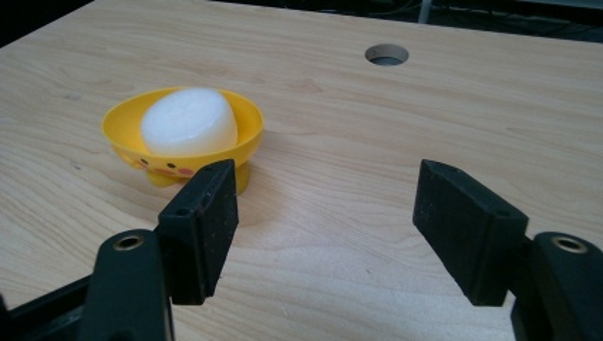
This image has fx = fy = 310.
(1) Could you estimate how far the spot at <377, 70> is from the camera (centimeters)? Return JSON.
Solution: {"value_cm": 33.9}
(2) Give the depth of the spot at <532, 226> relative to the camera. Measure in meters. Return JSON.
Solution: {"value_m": 0.206}
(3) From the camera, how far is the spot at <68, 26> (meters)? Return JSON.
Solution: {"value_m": 0.493}
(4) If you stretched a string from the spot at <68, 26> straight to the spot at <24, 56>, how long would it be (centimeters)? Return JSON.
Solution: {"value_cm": 8.9}
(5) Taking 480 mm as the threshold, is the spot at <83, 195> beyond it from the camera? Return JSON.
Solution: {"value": false}
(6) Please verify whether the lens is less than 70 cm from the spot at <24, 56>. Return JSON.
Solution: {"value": true}
